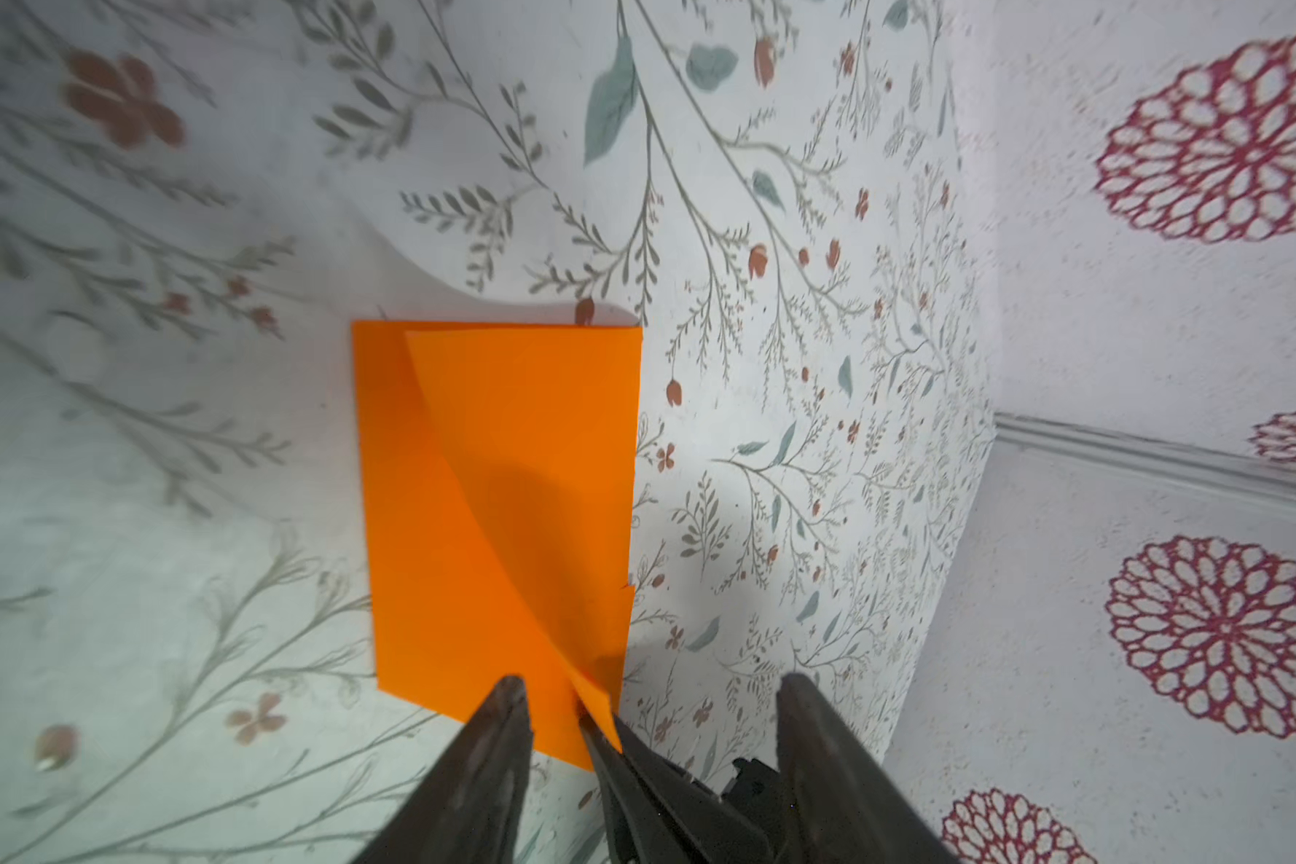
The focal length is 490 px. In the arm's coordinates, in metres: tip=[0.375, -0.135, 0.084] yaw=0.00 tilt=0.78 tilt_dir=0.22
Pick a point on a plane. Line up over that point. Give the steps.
Plane: pixel (492, 520)
Spot straight below the gripper: (471, 541)
Offset right in the image: about 0.007 m
Offset up in the image: about 0.004 m
Image right, in the arm's axes = (cos(yaw), sin(yaw)) = (cos(0.00), sin(0.00)) = (1.000, 0.000)
Image up, in the arm's axes = (-sin(yaw), cos(yaw)) = (0.000, 1.000)
Move = offset right * image right + offset up * image up = 0.007 * (1.000, 0.000) + 0.004 * (0.000, 1.000) = (0.007, 0.004) m
New position = tip + move = (0.375, -0.135) + (0.007, 0.004) = (0.382, -0.131) m
Distance to move = sqrt(0.007^2 + 0.004^2) = 0.008 m
Already lined up (within 0.02 m)? 0.008 < 0.02, so yes
